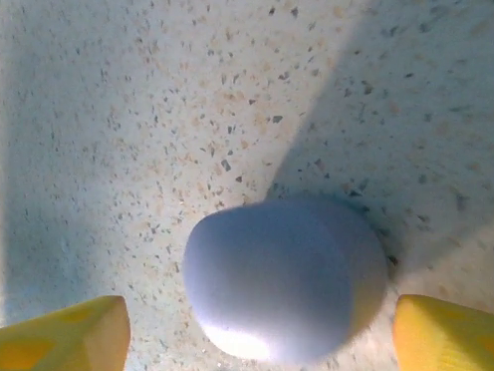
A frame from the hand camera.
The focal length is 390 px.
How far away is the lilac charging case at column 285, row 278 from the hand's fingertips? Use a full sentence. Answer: The lilac charging case at column 285, row 278 is located 1.2 centimetres from the end effector's fingertips.
